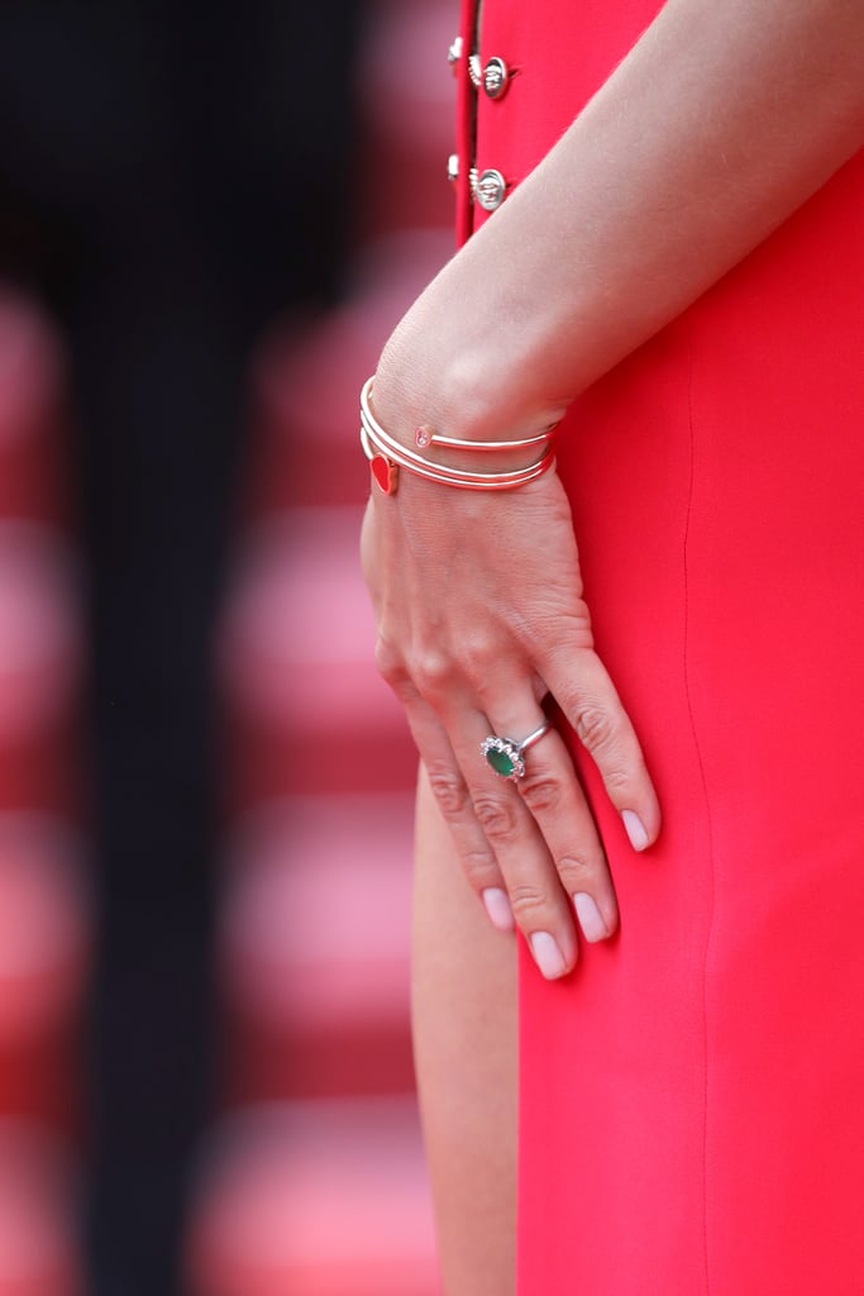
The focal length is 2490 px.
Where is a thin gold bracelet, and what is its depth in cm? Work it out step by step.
Location: (423, 467)
Edge pixels: (361, 441), (542, 475)
Apparent size = sqrt((542 - 361)**2 + (475 - 441)**2) = 184 px
Physical size ~ 6.0 cm
Depth = focal length * physical size / apparent size = 2490 * 6.0 / 184 = 81.2 cm
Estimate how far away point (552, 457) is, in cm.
80.5
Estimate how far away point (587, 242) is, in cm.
76.0
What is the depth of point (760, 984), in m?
0.78
